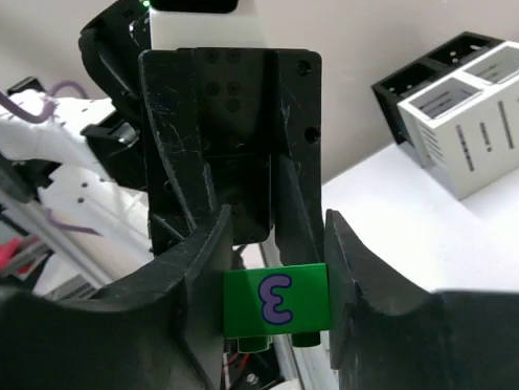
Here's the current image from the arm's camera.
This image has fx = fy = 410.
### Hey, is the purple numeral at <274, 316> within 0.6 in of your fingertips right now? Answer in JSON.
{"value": false}

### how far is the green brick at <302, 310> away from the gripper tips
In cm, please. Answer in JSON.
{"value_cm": 3.5}

